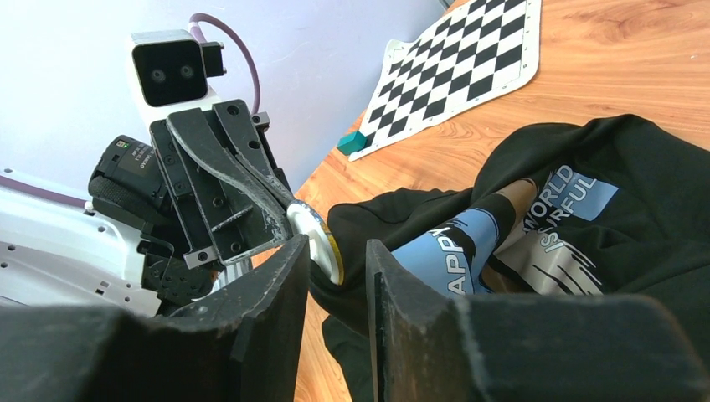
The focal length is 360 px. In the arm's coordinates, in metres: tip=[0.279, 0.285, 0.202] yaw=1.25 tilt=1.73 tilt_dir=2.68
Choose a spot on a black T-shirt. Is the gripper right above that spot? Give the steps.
Black T-shirt: pixel (636, 193)
Going straight down, the gripper lands at: (337, 243)
Gap right in the image ≈ 0.119 m
Gap up in the image ≈ 0.090 m
Image right, in the arm's axes = (cos(yaw), sin(yaw)) = (cos(1.25), sin(1.25)) = (0.315, 0.949)
Image up, in the arm's axes = (-sin(yaw), cos(yaw)) = (-0.949, 0.315)
Move = gap right · image right + gap up · image up = 0.119 · (0.315, 0.949) + 0.090 · (-0.949, 0.315) = (-0.048, 0.141) m
Goal = tip + move = (0.279, 0.285) + (-0.048, 0.141) = (0.231, 0.426) m
Distance to move = √((-0.048)² + 0.141²) = 0.149 m
Lined up (within 0.02 m)? 0.149 ≥ 0.02, so no
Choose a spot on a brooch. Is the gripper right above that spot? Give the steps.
Brooch: pixel (316, 238)
Going straight down, the gripper lands at: (337, 243)
Gap right in the image ≈ -0.007 m
Gap up in the image ≈ 0.002 m
Image right, in the arm's axes = (cos(yaw), sin(yaw)) = (cos(1.25), sin(1.25)) = (0.315, 0.949)
Image up, in the arm's axes = (-sin(yaw), cos(yaw)) = (-0.949, 0.315)
Move = gap right · image right + gap up · image up = -0.007 · (0.315, 0.949) + 0.002 · (-0.949, 0.315) = (-0.004, -0.006) m
Goal = tip + move = (0.279, 0.285) + (-0.004, -0.006) = (0.275, 0.279) m
Distance to move = √((-0.004)² + (-0.006)²) = 0.007 m
Lined up (within 0.02 m)? 0.007 < 0.02, so yes
